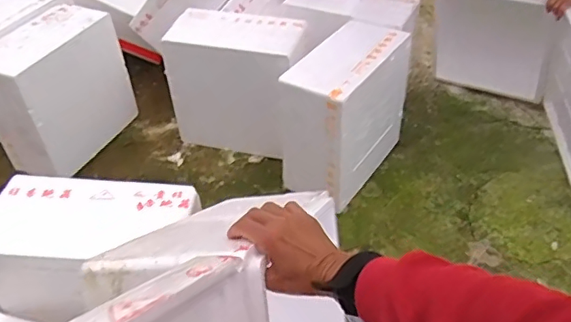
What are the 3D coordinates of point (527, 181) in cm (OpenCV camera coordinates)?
(92.3, 7.9, 203.7)

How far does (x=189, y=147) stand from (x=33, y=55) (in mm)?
674

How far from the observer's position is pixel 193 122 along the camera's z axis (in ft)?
7.024

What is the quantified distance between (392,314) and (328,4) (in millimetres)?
1844

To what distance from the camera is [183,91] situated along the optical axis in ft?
6.729

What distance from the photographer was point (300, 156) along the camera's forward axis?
1792 millimetres

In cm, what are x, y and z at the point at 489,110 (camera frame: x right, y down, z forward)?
(92.9, -23.1, 242.7)

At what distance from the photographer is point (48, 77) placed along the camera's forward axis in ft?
6.004

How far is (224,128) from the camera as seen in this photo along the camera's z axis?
2.087 metres

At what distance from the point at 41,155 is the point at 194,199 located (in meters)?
0.917

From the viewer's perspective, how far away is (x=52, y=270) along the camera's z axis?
1209mm

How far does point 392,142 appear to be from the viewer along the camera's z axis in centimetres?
211.2

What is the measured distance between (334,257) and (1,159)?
201.3cm

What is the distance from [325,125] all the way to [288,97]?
5.77 inches

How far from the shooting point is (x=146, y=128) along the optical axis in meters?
2.333

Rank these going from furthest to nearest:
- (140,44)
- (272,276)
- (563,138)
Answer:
(140,44), (563,138), (272,276)

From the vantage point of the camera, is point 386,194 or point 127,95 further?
point 127,95

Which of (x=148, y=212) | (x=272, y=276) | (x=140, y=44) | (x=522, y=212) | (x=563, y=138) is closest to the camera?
(x=272, y=276)

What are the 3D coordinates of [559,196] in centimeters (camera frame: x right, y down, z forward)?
(100.4, 12.9, 195.7)

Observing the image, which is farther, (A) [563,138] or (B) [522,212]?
(A) [563,138]

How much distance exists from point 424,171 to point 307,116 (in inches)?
25.67

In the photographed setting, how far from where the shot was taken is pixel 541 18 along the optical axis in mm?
2031
